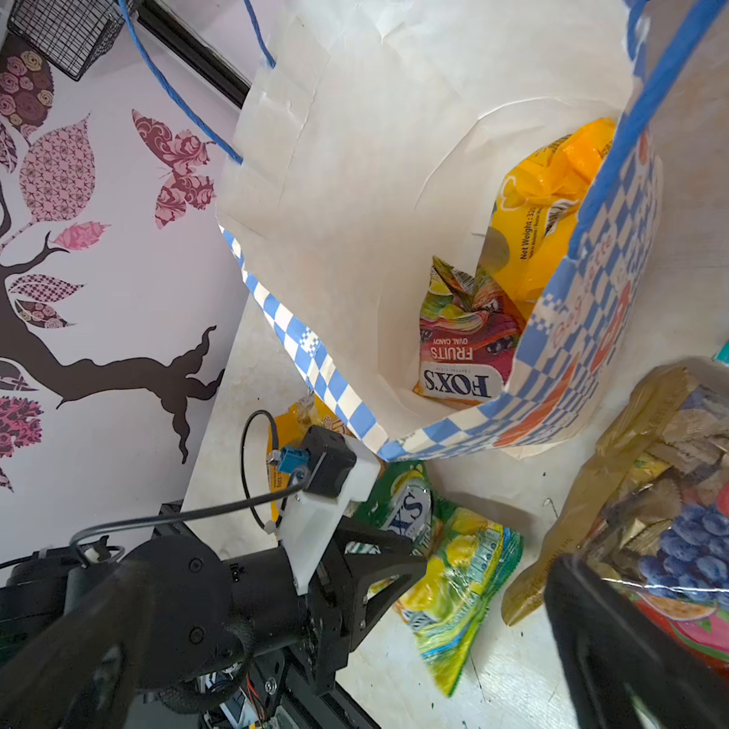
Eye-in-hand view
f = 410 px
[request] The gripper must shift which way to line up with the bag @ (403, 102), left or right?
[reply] Right
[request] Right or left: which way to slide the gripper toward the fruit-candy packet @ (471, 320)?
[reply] Right
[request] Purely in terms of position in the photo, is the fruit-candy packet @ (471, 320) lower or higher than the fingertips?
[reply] Higher
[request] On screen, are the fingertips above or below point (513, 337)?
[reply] Below
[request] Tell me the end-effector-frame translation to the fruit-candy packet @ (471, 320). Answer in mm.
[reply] Right: 109 mm, down: 57 mm, forward: 286 mm
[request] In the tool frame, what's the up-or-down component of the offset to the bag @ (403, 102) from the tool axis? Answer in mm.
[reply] Up: 110 mm
